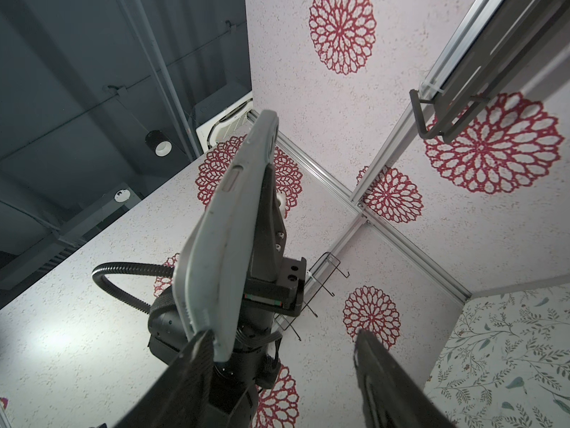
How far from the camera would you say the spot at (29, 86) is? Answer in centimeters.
194.1
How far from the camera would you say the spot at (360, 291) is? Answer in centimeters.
74.0
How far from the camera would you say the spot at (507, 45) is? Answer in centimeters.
26.6
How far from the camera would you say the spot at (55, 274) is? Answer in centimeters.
70.4
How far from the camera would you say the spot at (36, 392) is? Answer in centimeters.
59.8
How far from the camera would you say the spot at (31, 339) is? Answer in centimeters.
64.1
